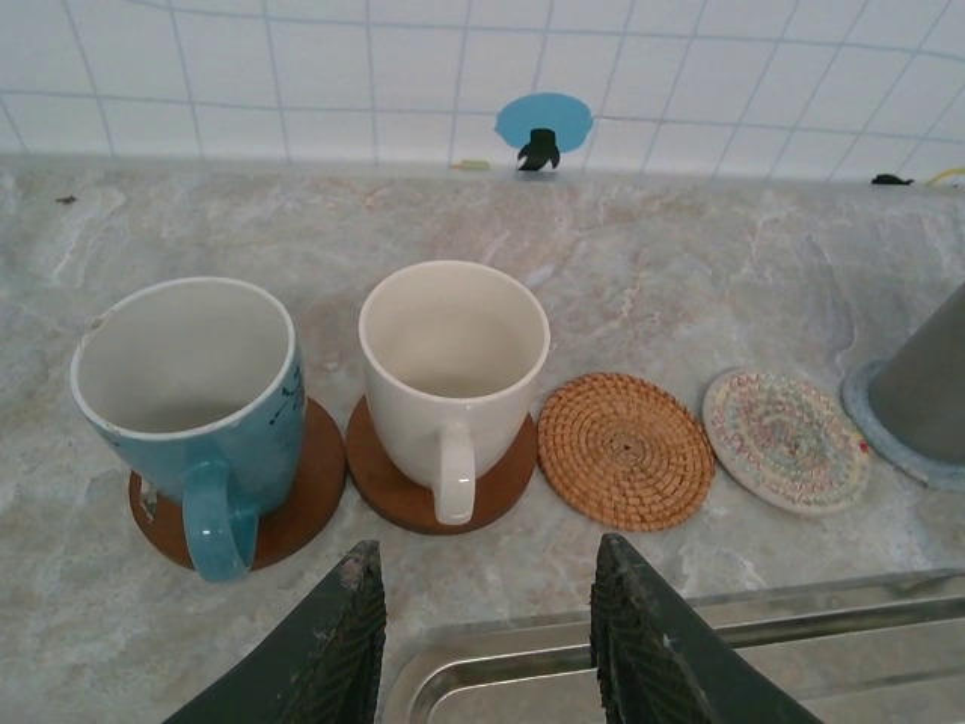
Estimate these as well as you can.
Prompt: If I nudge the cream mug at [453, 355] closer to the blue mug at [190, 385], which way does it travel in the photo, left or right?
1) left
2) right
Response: 1

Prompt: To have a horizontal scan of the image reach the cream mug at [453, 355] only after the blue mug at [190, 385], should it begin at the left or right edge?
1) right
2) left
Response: 2

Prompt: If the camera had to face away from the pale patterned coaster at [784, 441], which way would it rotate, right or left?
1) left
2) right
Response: 1

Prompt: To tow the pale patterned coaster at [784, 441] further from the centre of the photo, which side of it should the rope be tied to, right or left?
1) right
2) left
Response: 1

